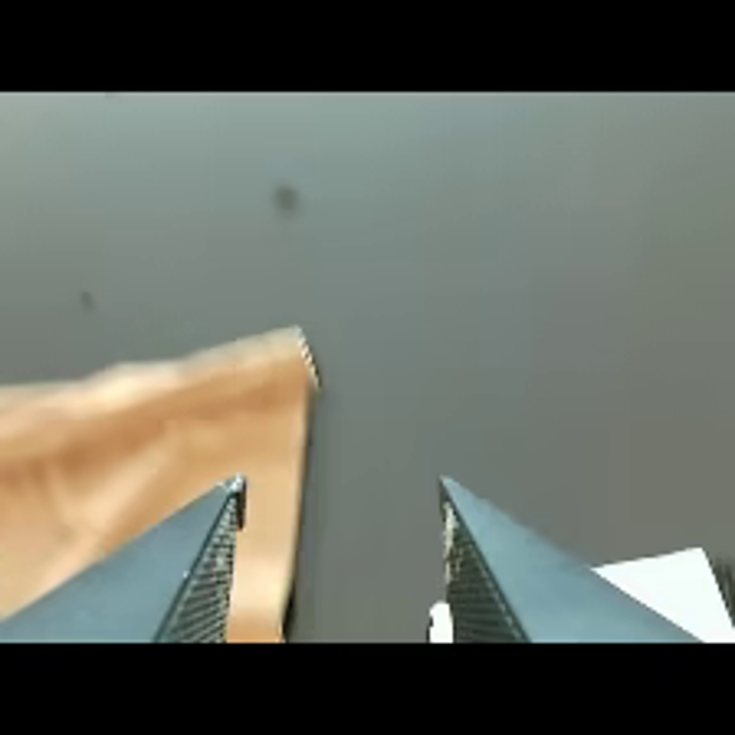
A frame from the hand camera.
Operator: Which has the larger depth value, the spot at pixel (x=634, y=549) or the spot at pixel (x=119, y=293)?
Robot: The farther one is the spot at pixel (x=119, y=293).
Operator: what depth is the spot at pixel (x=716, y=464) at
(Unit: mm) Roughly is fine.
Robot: The camera is 433 mm from the spot at pixel (x=716, y=464).
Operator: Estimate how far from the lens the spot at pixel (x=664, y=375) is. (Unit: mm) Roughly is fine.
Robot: Roughly 452 mm from the viewpoint.
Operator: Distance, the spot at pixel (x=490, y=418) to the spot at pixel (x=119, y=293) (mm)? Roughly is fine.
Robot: Approximately 272 mm.
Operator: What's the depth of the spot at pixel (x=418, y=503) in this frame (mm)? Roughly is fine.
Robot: It's about 465 mm away.
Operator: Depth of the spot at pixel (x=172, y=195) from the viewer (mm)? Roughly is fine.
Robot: Estimated at 547 mm.
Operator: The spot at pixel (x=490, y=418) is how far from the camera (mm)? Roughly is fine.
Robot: 469 mm or so.
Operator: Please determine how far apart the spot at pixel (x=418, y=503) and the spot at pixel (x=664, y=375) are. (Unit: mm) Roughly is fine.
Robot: That's roughly 166 mm.
